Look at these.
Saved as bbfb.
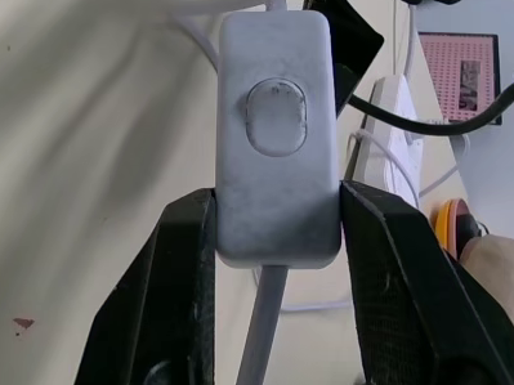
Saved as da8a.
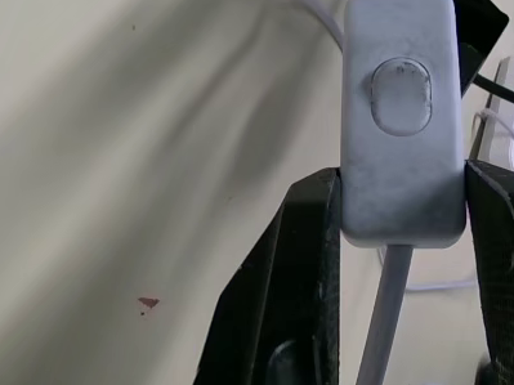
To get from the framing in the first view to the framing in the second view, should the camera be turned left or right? Left.
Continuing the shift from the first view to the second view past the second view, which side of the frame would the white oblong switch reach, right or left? Right.
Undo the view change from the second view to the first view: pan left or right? Left.
